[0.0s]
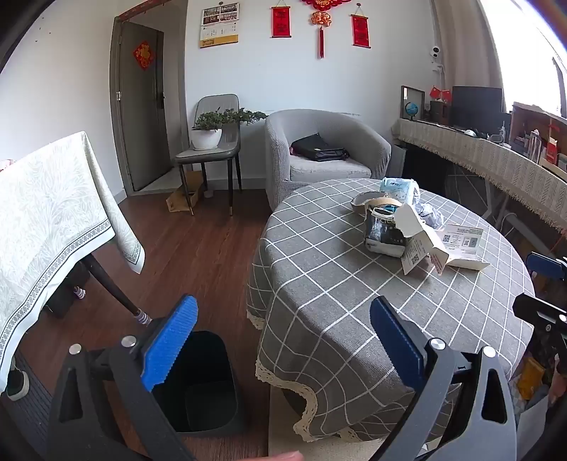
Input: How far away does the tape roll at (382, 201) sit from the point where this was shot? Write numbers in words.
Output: thirty centimetres
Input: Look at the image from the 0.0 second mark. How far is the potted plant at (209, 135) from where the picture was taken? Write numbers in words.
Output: one hundred twenty-seven centimetres
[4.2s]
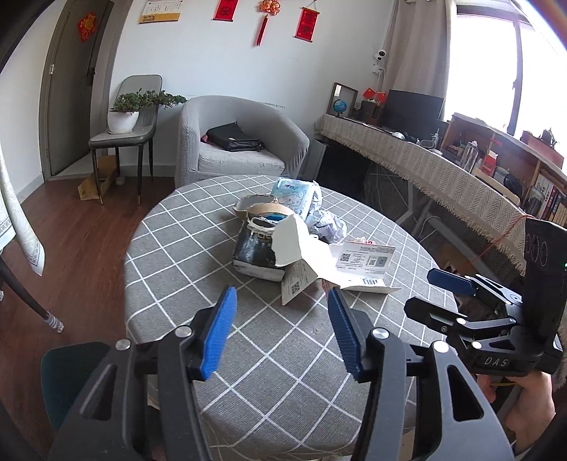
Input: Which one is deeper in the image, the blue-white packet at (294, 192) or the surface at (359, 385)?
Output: the blue-white packet at (294, 192)
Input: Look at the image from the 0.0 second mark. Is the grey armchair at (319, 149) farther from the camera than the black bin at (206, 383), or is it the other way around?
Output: the grey armchair
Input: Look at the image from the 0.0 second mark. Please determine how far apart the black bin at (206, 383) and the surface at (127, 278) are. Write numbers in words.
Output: seventy-three centimetres
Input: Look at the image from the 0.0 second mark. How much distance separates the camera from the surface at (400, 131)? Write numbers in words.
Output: one hundred forty-five centimetres
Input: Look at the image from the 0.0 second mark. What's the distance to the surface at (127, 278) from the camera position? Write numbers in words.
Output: ninety-two centimetres
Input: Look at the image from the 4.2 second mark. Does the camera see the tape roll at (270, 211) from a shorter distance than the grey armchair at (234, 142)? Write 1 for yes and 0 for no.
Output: 1
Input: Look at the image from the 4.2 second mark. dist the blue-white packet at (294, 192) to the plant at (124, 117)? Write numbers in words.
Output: one hundred twenty-nine centimetres
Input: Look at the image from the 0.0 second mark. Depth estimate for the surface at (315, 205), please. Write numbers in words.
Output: thirty-seven centimetres
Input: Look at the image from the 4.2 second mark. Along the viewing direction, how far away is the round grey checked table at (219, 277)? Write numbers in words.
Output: twenty-one centimetres
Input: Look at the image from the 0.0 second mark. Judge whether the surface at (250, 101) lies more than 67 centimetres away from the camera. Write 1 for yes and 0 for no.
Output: 1
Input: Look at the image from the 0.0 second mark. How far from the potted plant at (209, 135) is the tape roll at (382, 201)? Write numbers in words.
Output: one hundred thirty centimetres
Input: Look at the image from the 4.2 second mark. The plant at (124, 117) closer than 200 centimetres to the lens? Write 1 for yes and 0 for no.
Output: 1
